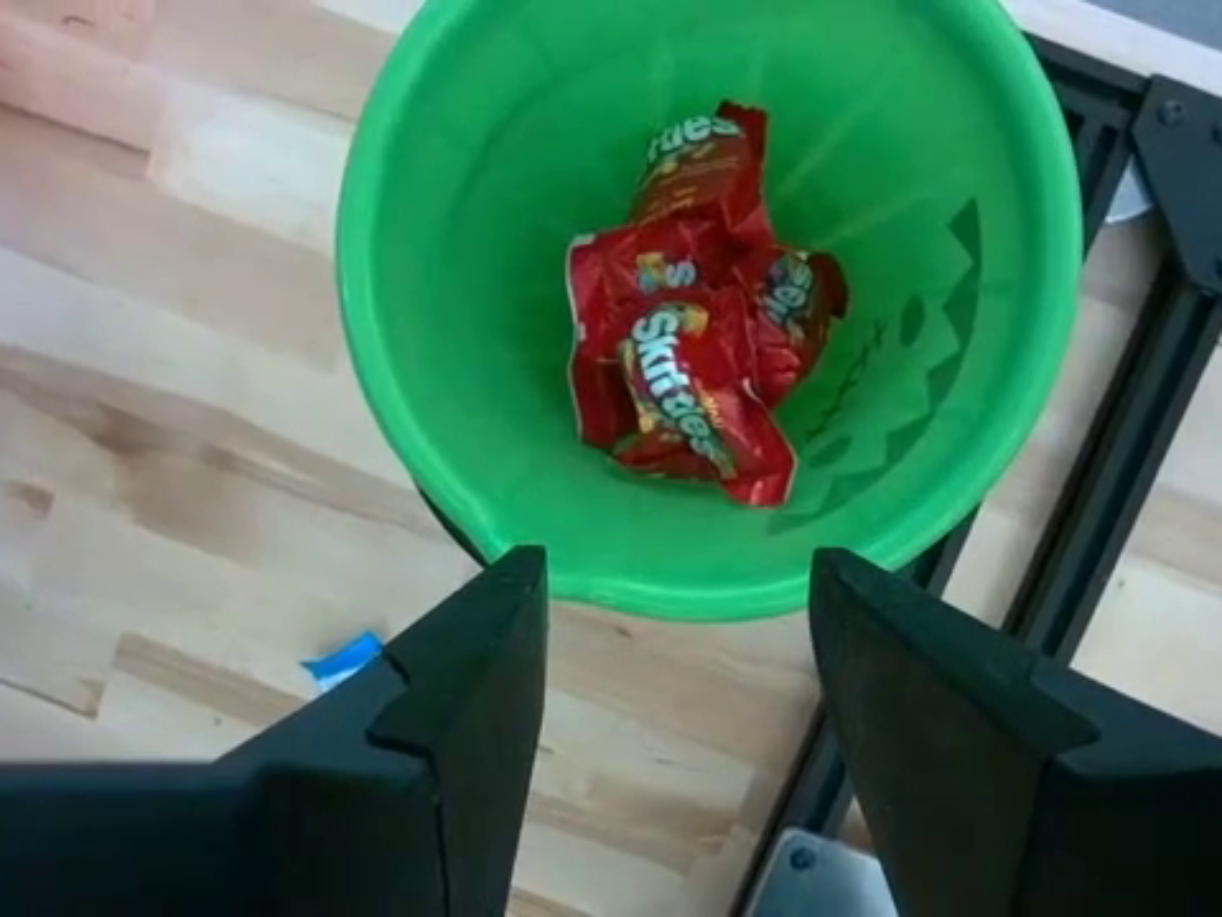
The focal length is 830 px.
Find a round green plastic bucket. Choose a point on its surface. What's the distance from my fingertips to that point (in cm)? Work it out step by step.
Where the fingertips would meet: pixel (702, 593), depth ≈ 10.9 cm
Round green plastic bucket: pixel (528, 90), depth ≈ 22.5 cm
Ahead = object depth - fingertip depth = 22.5 - 10.9 = 11.6 cm
Right of the fingertips ≈ -3.6 cm
Down from the fingertips ≈ -11.7 cm
Distance = sqrt(ahead^2 + right^2 + down^2) = sqrt(11.6^2 + (-3.6)^2 + (-11.7)^2) = 16.9 cm
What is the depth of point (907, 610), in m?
0.084
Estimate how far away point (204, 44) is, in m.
0.318
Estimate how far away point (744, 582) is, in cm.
19.7
